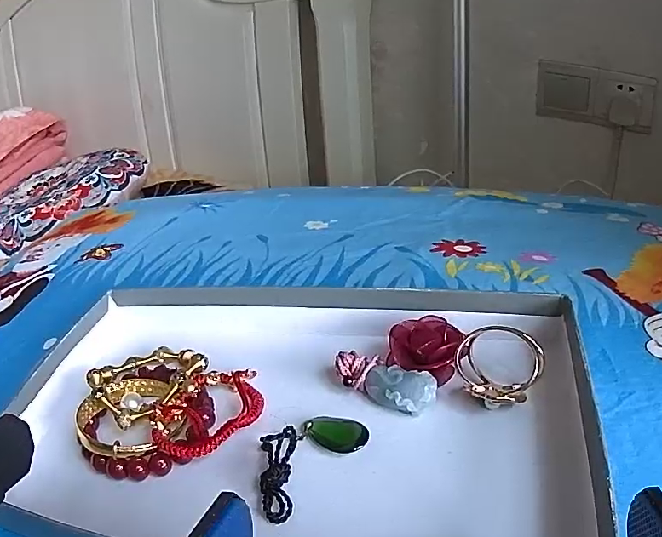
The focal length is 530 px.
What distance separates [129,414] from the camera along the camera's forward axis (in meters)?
0.253

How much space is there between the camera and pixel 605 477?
0.161 metres

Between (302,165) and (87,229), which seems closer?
(87,229)

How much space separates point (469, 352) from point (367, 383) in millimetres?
53

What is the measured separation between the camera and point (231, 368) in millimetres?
292

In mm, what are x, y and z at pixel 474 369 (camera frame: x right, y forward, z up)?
(72, 254, -51)

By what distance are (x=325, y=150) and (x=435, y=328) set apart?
698mm

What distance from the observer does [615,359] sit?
0.862 feet

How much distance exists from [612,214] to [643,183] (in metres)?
0.346

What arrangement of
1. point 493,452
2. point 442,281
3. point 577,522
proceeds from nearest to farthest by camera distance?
point 577,522
point 493,452
point 442,281

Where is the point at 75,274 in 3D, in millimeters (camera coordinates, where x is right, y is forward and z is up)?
(-242, 454, 4)

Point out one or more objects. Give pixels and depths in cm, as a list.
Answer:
- tray (596,446): 17.9 cm
- green pendant (338,436): 22.9 cm

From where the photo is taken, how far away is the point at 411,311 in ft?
0.960

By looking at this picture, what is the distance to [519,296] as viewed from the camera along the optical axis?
272 millimetres

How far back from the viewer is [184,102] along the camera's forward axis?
1.005 meters

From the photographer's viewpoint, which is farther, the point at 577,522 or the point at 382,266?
the point at 382,266

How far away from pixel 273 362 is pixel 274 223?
21.2 cm

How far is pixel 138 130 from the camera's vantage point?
3.604 feet
